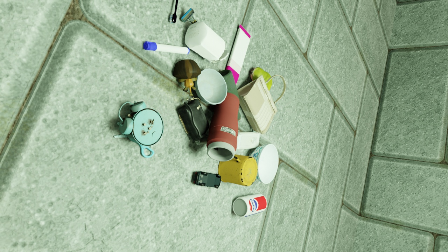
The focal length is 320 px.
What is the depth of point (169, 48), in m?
0.813
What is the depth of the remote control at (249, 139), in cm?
113.7
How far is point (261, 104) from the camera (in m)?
1.105
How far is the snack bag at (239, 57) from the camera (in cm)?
106.5
